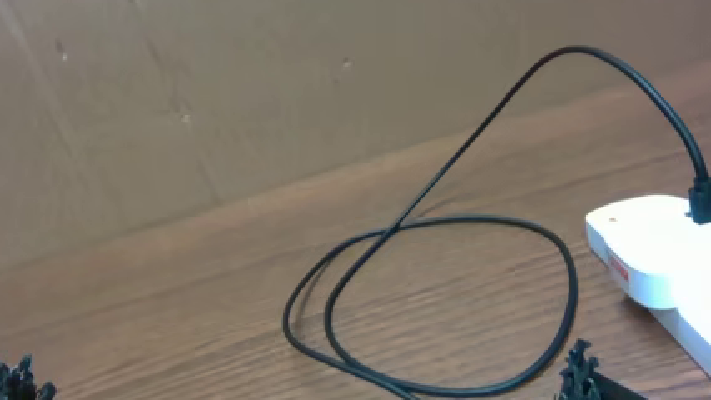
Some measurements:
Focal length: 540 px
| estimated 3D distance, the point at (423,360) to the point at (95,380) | 26.5 cm |
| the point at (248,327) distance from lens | 41.9 cm |
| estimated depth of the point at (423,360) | 34.0 cm |
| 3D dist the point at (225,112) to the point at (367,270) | 27.5 cm |
